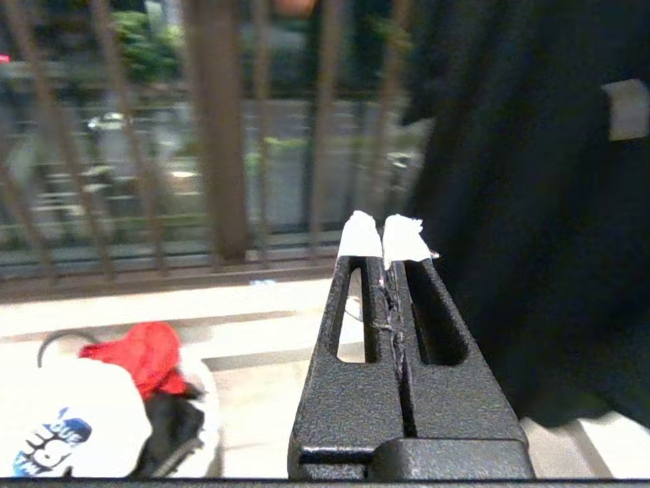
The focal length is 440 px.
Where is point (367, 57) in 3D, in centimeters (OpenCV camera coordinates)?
(8.3, -36.5, 85.0)

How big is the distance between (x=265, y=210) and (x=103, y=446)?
1.959ft

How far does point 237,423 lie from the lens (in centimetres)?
115.6

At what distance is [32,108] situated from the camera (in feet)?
2.79

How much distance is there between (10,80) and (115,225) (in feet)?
1.21

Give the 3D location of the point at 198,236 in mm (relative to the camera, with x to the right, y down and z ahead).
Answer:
(-321, -21, 1131)

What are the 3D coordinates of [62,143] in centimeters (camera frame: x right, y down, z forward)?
(-53.4, -20.5, 90.7)

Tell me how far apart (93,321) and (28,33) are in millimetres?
644

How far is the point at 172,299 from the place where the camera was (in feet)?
3.67

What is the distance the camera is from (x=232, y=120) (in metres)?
0.90

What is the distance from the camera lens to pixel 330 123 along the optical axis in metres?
0.94

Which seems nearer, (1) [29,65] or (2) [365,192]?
(1) [29,65]

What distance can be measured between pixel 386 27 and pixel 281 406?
96.9 cm

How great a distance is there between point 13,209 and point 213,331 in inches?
21.05

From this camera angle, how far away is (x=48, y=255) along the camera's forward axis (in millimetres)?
1106

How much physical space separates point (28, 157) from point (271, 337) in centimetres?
71.0

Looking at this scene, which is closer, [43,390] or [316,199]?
[43,390]

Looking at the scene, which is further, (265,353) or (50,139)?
(265,353)

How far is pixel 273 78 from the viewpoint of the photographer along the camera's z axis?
85.3 centimetres

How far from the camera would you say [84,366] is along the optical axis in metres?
0.82

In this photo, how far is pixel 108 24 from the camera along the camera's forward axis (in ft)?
2.49
